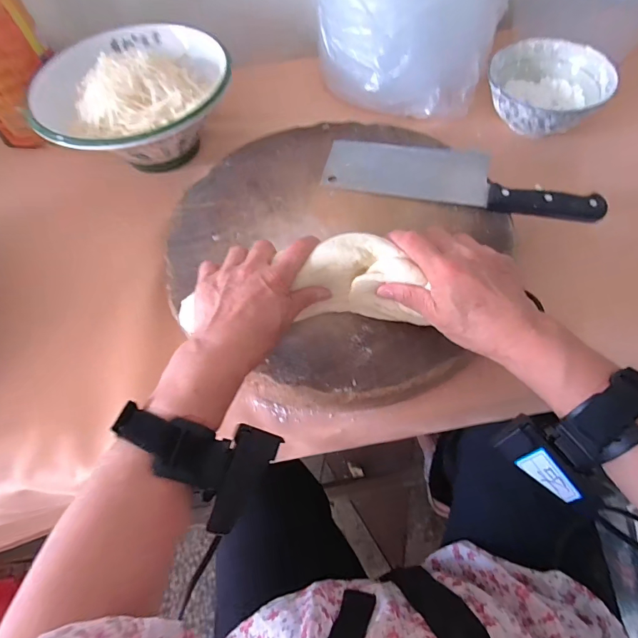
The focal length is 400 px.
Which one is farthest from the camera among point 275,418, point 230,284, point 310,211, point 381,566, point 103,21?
point 381,566

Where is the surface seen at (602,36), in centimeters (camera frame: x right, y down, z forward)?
(38.3, -37.8, 53.8)

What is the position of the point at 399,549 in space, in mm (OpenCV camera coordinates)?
(188, 537, 910)

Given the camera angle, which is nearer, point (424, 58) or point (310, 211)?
point (310, 211)

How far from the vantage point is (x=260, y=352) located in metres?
0.302

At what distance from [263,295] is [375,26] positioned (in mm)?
385

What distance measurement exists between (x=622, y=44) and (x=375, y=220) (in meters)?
0.500

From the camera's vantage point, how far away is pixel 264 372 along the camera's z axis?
13.92 inches

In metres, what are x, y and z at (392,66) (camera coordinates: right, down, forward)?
(0.094, -0.314, 0.509)

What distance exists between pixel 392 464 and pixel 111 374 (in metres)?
0.818

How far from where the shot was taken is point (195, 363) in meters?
0.279

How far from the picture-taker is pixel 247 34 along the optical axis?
2.361 feet

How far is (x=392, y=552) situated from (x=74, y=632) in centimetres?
89.0

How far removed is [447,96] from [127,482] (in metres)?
0.570

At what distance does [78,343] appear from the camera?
436 mm

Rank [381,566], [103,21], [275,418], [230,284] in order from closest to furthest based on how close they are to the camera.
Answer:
[230,284] < [275,418] < [103,21] < [381,566]

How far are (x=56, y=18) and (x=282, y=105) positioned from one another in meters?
0.349

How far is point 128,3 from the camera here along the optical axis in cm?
65.1

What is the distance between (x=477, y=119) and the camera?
544mm

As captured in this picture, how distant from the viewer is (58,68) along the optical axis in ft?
1.699

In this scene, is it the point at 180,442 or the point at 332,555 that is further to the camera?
the point at 332,555

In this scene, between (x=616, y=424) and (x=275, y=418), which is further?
(x=275, y=418)

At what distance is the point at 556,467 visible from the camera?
272mm
